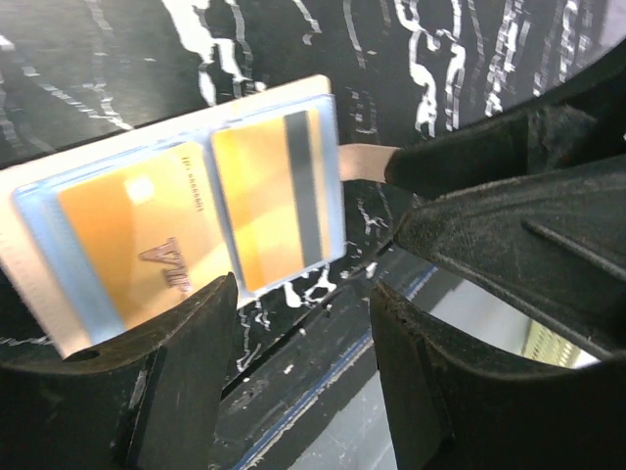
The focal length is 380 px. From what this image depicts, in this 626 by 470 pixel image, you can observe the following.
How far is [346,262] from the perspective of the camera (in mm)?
268

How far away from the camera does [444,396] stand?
0.223 feet

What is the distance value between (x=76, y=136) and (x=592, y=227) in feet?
0.54

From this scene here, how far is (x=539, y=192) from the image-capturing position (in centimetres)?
10.2

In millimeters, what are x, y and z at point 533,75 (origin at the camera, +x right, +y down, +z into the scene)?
(225, -160, 376)

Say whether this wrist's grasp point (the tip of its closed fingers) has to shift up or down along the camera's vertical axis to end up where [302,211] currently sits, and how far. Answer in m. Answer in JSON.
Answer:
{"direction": "up", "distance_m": 0.033}

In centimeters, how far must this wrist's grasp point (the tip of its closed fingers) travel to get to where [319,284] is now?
10.8

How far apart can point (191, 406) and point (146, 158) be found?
0.306ft

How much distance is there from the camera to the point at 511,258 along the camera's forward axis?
0.369 ft

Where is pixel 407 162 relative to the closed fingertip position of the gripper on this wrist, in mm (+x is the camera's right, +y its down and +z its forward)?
(42, -49, 5)

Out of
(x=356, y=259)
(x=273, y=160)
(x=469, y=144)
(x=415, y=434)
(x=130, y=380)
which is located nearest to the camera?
(x=130, y=380)

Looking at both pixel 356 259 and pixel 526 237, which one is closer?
pixel 526 237

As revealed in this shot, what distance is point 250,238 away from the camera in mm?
191

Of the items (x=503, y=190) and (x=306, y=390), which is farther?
(x=306, y=390)

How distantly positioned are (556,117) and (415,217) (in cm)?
7.6

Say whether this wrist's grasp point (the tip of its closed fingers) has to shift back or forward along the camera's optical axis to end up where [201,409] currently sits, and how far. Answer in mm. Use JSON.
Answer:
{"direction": "back", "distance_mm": 48}

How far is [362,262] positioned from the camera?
0.28m

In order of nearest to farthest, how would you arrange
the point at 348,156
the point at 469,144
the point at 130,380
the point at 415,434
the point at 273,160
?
1. the point at 130,380
2. the point at 415,434
3. the point at 469,144
4. the point at 273,160
5. the point at 348,156

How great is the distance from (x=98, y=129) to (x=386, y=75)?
16.7 cm

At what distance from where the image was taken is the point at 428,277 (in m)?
0.36

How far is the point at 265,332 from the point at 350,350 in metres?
0.11

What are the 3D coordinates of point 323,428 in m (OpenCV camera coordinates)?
(0.014, 0.161, 0.322)

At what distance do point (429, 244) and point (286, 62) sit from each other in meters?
0.12

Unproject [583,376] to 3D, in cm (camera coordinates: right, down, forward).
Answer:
(2.9, 1.4, 3.9)

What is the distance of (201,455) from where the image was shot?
0.336ft

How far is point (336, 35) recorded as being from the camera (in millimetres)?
197

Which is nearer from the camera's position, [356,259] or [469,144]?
[469,144]
